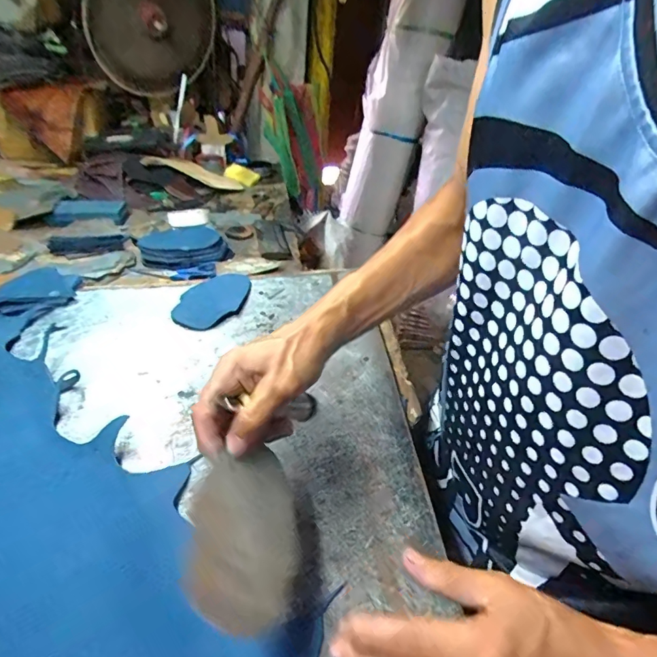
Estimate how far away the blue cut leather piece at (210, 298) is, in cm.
67.6
